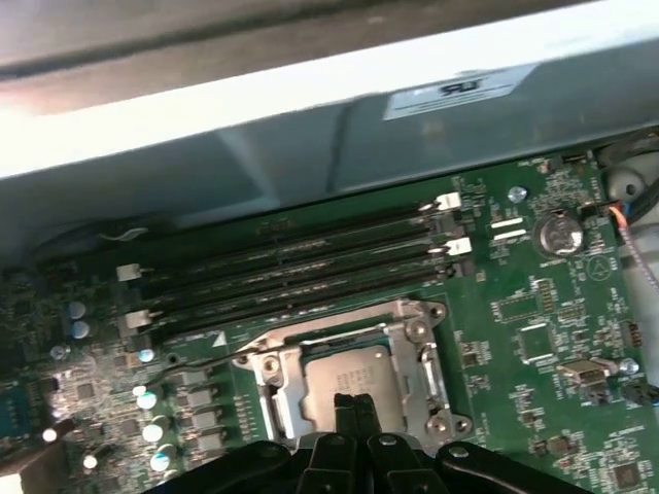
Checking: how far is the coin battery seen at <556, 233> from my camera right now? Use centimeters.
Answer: It's about 19.2 cm away.
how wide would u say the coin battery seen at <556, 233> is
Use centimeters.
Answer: I'd say 2.3 cm.
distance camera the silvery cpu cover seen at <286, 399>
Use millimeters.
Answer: Around 184 mm.
